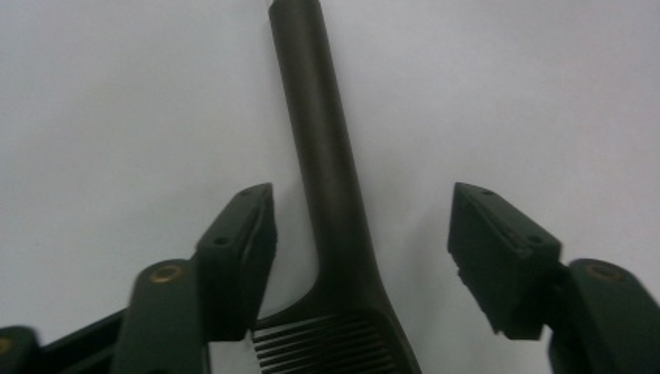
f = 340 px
Input: Estimate the distance between the camera and the slotted spatula at (x=332, y=234). (in centimeters) Reply in plain English.
Output: I'd estimate 10.8 cm.
Input: Tell me if the spot at (x=259, y=141) is beyond 9 cm from the camera. (yes/no)
Output: yes
Input: Depth to the spot at (x=259, y=70), please. (in centimeters) Reply in plain English.
Output: It's roughly 12.8 cm from the lens.
Input: Which is closest to the camera between the spot at (x=548, y=100) and the spot at (x=346, y=268)? Reply in plain English.
Output: The spot at (x=346, y=268).
Input: So how far away from us is the spot at (x=369, y=257) in this picture? (in centimeters) Reply in plain English.
Output: About 11.2 cm from the camera.
Input: What's the distance from my viewpoint to the spot at (x=53, y=55)? (in centimeters) Reply in plain English.
Output: Roughly 11.9 cm.
